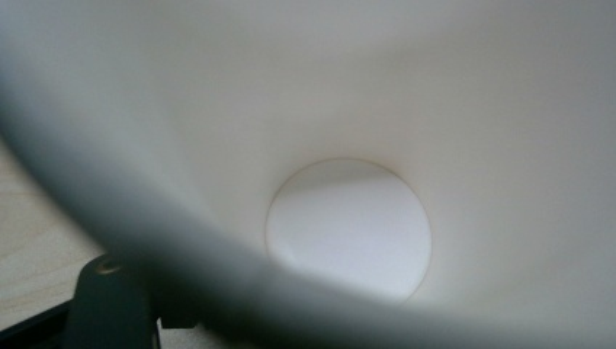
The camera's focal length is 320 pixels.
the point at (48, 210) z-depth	12 cm
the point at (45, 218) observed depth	12 cm
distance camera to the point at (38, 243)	11 cm
